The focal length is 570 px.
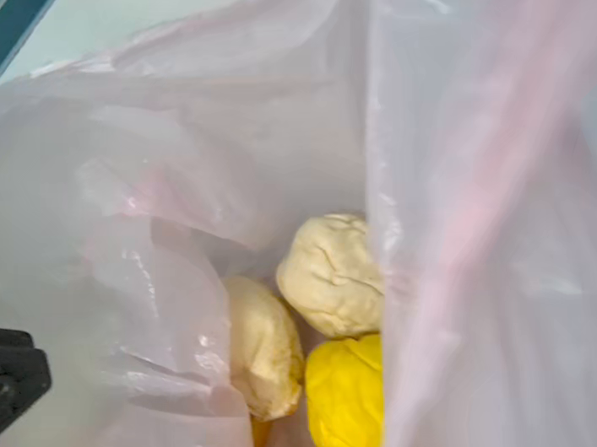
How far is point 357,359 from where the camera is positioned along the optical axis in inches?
10.83

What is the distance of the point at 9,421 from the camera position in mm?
166

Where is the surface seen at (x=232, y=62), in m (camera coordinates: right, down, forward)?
(-0.020, -0.041, 0.166)

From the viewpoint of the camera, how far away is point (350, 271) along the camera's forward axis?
27.3cm

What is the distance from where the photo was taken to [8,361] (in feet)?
0.548

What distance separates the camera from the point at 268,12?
0.158 m

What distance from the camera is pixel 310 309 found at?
27.9 centimetres

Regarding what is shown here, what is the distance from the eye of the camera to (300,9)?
161 mm

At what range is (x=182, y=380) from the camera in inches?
8.76

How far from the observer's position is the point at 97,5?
1.765 ft
